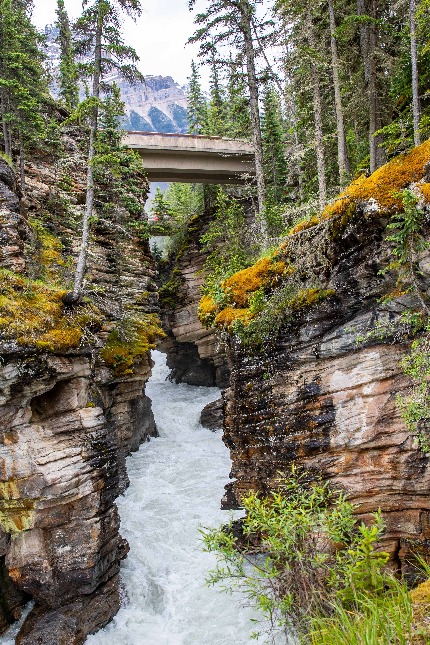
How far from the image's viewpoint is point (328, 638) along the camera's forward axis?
3.42 metres

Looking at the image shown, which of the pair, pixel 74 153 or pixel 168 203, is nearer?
pixel 74 153

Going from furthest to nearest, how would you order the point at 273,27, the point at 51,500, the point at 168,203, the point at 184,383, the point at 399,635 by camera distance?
the point at 168,203 > the point at 184,383 > the point at 273,27 > the point at 51,500 > the point at 399,635

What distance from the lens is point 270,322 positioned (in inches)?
423

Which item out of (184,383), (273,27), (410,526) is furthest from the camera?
(184,383)

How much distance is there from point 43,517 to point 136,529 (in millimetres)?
4539

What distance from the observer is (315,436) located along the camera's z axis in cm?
951

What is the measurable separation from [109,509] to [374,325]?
777 cm

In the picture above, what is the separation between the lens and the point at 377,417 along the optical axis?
8698 millimetres

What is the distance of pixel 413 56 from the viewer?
11877 millimetres

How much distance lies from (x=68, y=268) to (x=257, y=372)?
25.7 feet

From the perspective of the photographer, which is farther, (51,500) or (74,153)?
(74,153)

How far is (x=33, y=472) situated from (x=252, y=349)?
622 cm

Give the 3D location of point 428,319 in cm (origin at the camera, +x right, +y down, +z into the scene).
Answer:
(368, 2, 796)

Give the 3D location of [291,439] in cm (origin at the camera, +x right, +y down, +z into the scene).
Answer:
(176, 278, 991)

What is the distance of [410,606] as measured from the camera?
10.9 feet

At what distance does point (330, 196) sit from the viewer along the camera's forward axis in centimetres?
1476

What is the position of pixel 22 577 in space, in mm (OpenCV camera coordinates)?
(-4693, 6234, 9253)

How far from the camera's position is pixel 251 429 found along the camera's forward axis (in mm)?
11000

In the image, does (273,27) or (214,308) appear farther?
(273,27)

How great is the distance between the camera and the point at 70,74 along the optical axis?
51.5 ft

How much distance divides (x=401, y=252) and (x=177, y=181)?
21.5 metres

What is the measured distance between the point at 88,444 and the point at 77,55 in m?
13.6
